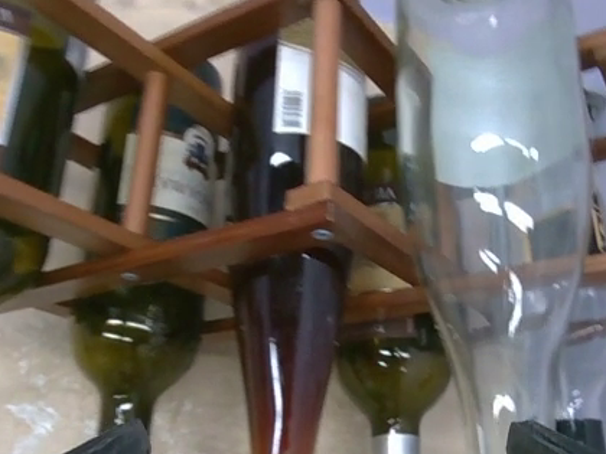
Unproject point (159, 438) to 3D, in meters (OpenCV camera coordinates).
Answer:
(-0.096, 0.142, 0.412)

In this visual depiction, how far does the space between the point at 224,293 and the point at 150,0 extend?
33.0cm

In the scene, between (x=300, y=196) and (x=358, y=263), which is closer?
(x=300, y=196)

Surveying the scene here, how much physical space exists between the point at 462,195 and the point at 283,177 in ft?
0.301

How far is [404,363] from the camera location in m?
0.361

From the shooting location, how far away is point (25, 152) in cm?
29.4

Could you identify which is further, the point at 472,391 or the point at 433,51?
the point at 433,51

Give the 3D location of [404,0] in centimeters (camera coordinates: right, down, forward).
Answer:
(5.0, -10.9, 31.0)

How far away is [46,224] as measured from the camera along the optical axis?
0.879 feet

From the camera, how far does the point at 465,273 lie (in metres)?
0.248

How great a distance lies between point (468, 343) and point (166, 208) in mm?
189

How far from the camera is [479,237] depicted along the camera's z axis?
0.250m

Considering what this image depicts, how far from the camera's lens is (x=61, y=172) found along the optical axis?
321 millimetres

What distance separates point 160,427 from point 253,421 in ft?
0.486

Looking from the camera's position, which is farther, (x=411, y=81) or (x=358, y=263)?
(x=358, y=263)

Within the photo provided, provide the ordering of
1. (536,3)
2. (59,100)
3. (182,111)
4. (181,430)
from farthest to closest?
(181,430), (182,111), (59,100), (536,3)

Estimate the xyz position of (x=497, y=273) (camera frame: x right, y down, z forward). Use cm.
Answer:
(7.7, 1.8, 24.5)

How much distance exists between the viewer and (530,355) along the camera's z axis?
235 millimetres

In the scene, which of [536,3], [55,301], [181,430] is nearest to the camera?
[536,3]

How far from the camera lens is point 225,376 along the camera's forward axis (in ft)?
1.434

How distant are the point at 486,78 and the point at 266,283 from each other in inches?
5.29

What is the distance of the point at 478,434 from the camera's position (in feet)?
0.775

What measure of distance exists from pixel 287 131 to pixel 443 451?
0.270 meters
